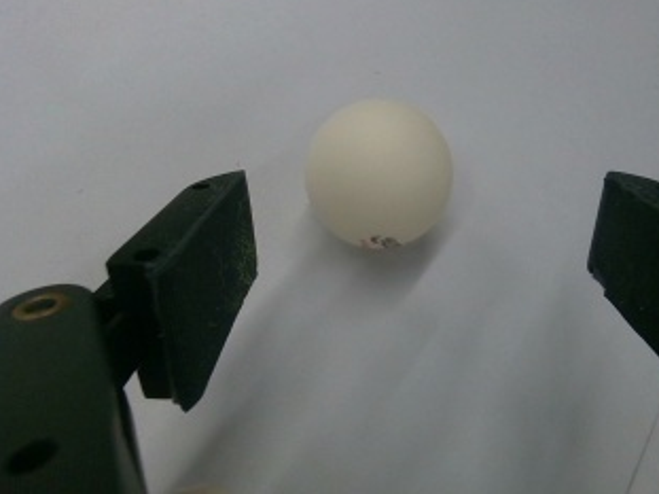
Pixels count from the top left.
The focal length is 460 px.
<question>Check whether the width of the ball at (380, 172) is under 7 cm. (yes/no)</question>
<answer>Yes.</answer>
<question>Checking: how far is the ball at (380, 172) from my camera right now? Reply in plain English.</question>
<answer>The depth is 10.7 cm.</answer>
